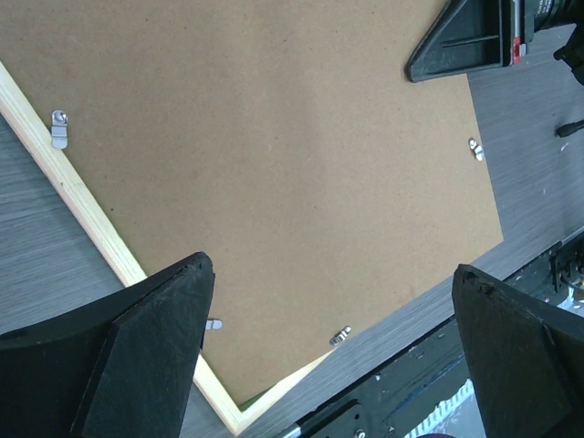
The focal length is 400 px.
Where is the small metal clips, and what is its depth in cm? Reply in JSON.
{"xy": [59, 128], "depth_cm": 23.7}
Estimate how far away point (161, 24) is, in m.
0.24
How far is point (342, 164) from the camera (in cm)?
31.6
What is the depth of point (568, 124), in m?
0.61
